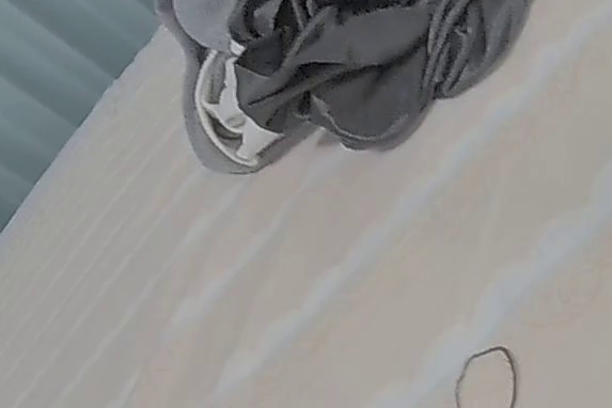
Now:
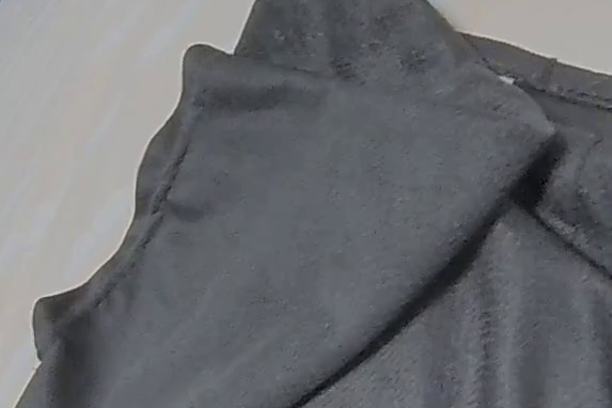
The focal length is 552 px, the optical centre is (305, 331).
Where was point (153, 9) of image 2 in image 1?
[239, 287]
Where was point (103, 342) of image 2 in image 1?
out of view
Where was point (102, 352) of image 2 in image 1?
out of view
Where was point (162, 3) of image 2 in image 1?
[249, 292]
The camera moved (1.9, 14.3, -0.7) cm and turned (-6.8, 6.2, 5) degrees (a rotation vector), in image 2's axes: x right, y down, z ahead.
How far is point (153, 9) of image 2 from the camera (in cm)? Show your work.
Match in image 1: (239, 287)
Lens distortion: too large to triangulate
Estimated depth: about 30.0 cm
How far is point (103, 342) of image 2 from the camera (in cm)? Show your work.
Match in image 1: out of view, so can't triangulate
Estimated depth: about 17.8 cm
